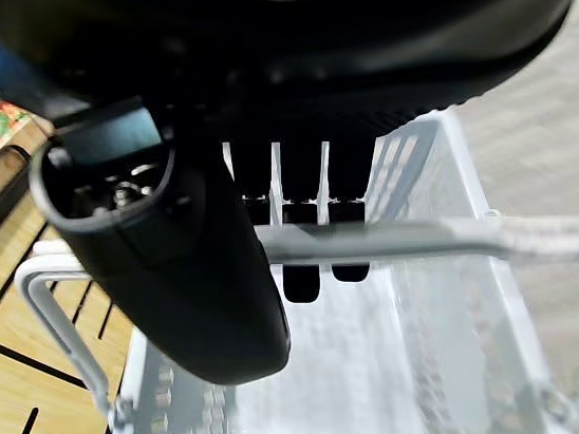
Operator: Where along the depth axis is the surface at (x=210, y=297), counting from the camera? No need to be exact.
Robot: 0.06 metres
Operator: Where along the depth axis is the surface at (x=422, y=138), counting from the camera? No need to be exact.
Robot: 0.33 metres
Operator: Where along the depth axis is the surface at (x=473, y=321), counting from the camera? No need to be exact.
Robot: 0.26 metres
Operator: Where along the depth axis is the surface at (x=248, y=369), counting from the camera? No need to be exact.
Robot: 0.08 metres
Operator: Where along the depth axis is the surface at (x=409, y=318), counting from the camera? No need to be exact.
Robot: 0.37 metres
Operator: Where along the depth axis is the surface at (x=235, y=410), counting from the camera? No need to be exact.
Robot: 0.34 metres
